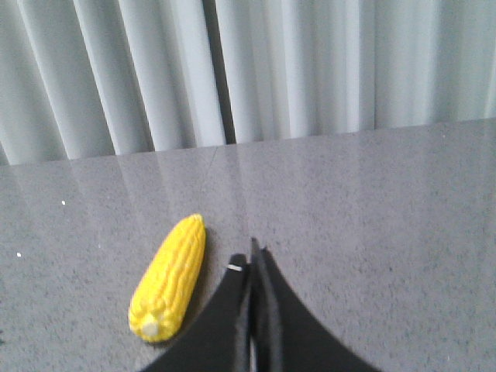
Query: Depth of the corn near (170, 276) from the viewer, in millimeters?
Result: 345
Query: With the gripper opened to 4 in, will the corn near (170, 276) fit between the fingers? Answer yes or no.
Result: Yes.
